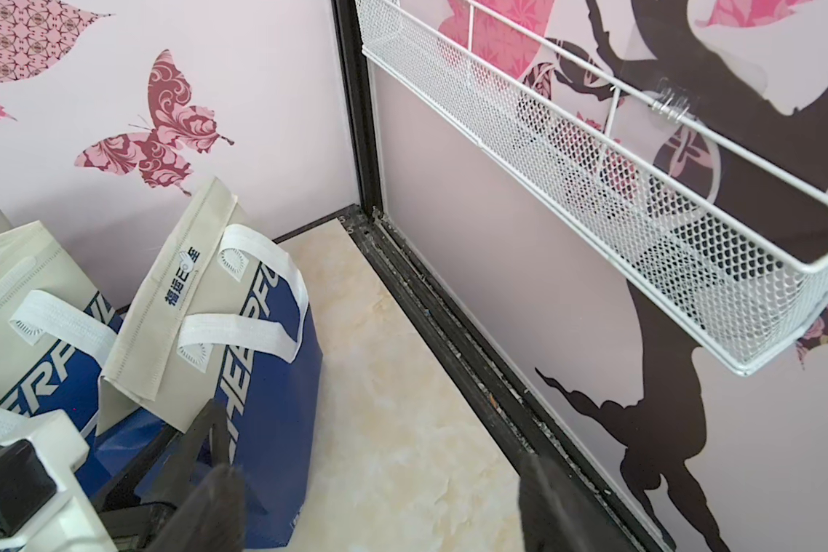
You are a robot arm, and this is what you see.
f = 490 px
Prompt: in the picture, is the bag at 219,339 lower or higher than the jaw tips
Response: Higher.

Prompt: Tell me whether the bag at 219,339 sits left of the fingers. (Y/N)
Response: Y.

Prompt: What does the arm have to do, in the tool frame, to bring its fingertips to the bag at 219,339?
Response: Left 12.7 cm, down 16.5 cm, forward 23.6 cm.

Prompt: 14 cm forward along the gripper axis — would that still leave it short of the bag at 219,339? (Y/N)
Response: Y.

